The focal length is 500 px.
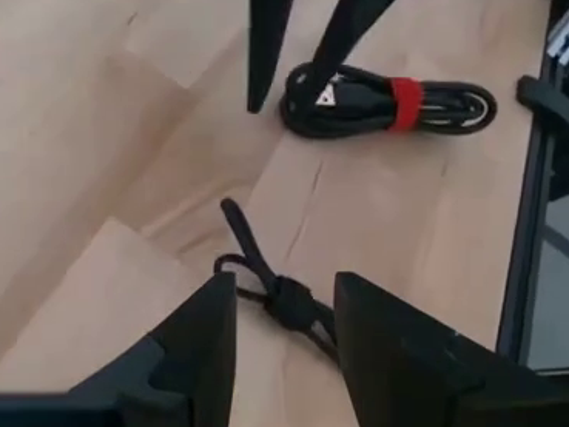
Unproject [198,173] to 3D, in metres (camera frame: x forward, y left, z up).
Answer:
(0.229, 0.040, 0.019)

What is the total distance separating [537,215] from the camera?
32.4cm

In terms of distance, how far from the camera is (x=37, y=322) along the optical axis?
174 mm

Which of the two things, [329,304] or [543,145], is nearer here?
[329,304]

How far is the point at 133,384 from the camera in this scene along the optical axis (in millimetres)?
59

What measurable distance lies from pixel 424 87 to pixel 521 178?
0.102 meters

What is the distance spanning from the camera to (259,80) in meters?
0.190

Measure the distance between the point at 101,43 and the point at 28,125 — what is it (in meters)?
0.059

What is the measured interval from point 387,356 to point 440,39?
33.1 cm

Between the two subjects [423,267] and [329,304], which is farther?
[423,267]

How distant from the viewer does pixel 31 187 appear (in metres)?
0.193

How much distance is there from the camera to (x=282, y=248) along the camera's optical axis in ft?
0.765

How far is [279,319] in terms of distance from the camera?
21.2cm

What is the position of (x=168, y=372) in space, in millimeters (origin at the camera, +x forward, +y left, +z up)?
(63, 15, -20)

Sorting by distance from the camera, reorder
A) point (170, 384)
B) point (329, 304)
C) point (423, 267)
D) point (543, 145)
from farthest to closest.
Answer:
point (543, 145) → point (423, 267) → point (329, 304) → point (170, 384)

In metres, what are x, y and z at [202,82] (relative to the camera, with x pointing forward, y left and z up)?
(0.252, 0.042, 0.067)

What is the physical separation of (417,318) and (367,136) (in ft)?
0.702

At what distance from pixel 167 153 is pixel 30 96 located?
6.4cm

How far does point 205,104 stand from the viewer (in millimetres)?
248

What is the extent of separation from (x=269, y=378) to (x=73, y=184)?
114mm

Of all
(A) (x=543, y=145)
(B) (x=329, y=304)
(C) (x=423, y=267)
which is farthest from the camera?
(A) (x=543, y=145)

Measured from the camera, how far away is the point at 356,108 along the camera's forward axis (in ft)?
0.866

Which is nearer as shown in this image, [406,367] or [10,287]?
[406,367]
